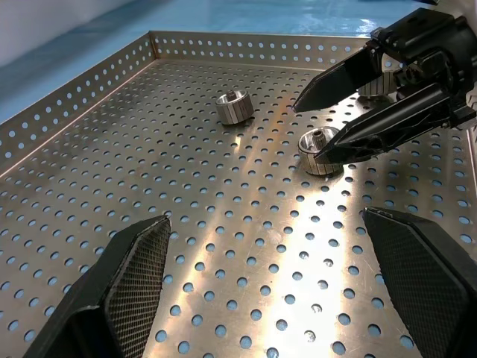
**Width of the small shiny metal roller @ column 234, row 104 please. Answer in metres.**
0.034 m

